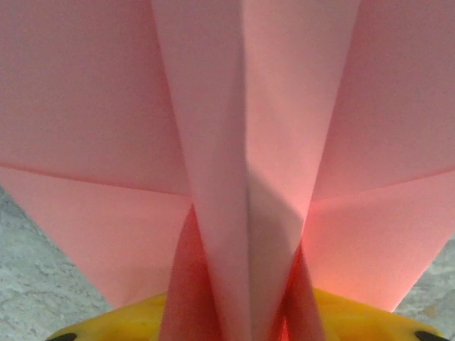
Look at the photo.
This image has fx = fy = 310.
What's the camera depth reading for the paper plane at 243,156? Answer: 5.7 cm
Report the paper plane at 243,156's offset above or below the gripper's aim line in the gripper frame. Answer: 5.2 cm up
